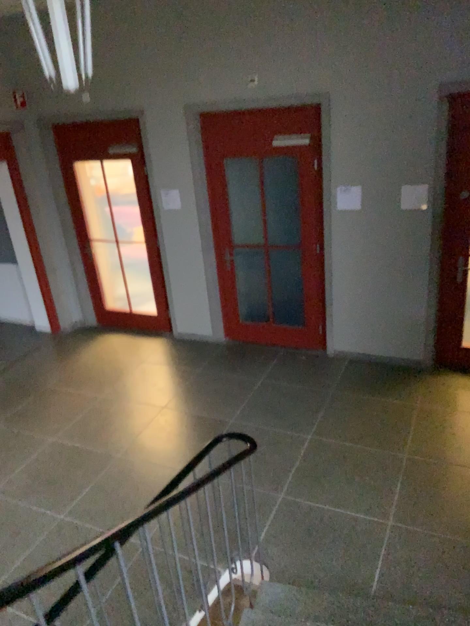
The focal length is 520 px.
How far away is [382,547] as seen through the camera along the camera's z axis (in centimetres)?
314

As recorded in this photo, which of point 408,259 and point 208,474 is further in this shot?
point 408,259

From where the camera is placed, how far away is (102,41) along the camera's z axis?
191 inches

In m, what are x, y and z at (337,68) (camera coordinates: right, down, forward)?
(0.84, -1.93, 4.25)

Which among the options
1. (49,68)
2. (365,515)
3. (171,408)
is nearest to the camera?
(49,68)

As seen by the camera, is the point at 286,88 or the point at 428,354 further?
the point at 428,354

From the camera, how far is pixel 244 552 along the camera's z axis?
300cm

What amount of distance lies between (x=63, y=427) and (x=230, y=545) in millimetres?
2170

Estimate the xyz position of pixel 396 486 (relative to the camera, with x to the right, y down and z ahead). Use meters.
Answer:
(1.11, 1.23, 3.58)

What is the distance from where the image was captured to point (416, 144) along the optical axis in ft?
13.9

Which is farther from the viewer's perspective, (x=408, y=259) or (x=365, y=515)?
(x=408, y=259)

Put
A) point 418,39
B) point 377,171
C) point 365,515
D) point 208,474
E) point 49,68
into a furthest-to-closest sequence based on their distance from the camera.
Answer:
point 377,171
point 418,39
point 365,515
point 49,68
point 208,474

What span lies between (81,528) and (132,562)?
2.78 feet

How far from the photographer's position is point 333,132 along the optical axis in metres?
4.44

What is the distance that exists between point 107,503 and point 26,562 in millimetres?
614

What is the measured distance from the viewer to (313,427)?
4234 mm

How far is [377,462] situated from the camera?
3811 millimetres

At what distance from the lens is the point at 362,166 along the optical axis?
4.47m

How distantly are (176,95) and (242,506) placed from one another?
12.2 feet

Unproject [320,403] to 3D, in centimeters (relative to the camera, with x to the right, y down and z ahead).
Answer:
(75, 84, 454)

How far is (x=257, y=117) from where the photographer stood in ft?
15.5

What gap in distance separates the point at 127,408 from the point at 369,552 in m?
2.51

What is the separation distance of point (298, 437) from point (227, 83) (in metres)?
3.12
